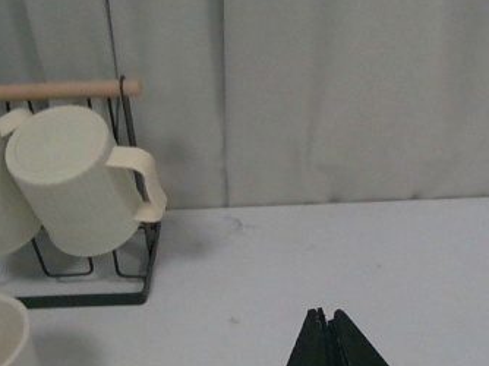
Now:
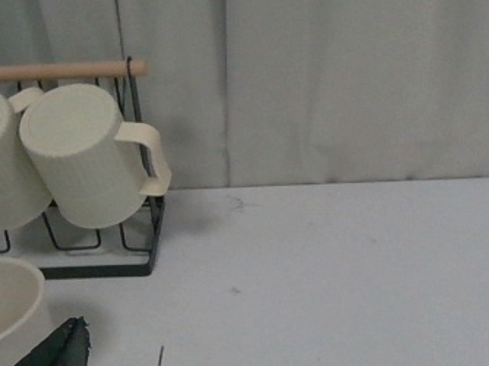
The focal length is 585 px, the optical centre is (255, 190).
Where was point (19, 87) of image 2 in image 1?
[8, 107]
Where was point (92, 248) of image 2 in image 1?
[85, 274]
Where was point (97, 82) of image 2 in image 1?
[89, 103]
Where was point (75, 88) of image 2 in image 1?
[65, 110]
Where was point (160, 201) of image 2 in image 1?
[155, 224]
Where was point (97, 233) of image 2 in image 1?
[89, 260]
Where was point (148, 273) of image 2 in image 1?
[143, 301]
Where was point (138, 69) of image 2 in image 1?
[131, 89]
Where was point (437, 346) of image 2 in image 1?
out of view
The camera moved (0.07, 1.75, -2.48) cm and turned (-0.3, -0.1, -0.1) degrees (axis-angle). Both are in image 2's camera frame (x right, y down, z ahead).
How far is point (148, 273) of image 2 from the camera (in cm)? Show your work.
Same point in image 1: (143, 301)
Lens distortion: small
Corrected for the turn = (143, 301) rotated by (0.3, 0.1, 0.1) degrees = (144, 298)
Shift in y = 298 − 273 = 25 px
Pixels from centre = 298 − 190 = 108 px
Depth = (focal length × move down − pixels from centre × move ahead) ÷ shift = (585 × 1.75 − 108 × (-2.48)) ÷ 25 = (1023.75 − (-267.84)) ÷ 25 = 1291.59 ÷ 25 = 51.7 cm
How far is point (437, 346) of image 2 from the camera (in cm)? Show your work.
Same point in image 1: out of view, so can't triangulate
Depth ≈ 44.3 cm
